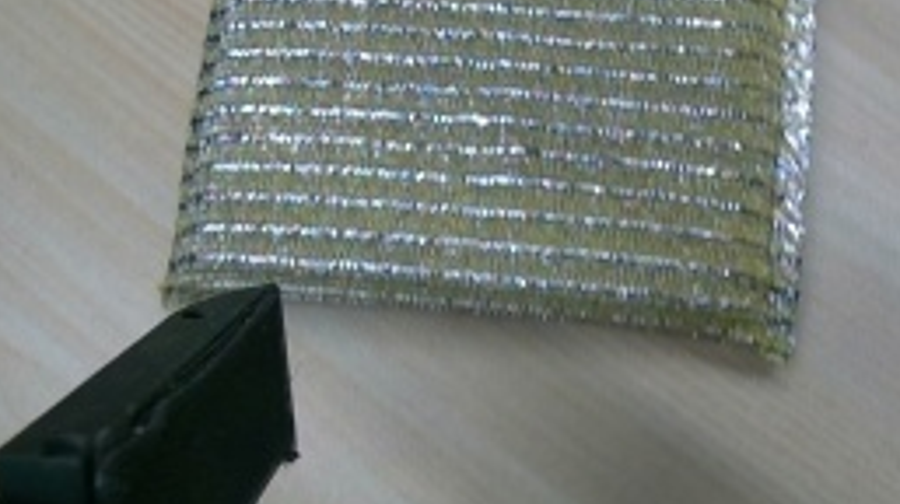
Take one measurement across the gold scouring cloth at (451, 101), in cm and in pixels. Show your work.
Physical size ≈ 12.9 cm
Edge pixels: (202, 78), (806, 135)
Size in the image = √((806 − 202)² + (135 − 78)²) = 607 px
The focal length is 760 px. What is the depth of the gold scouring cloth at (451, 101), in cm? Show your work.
Depth = focal length × physical size / size in the image = 760 × 12.9 / 607 = 16.2 cm
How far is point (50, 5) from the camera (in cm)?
18.3
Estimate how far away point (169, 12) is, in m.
0.181
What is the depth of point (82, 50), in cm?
18.0
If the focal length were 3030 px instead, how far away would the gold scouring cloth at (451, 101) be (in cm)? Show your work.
Depth = focal length × physical size / size in the image = 3030 × 12.9 / 607 = 64.4 cm
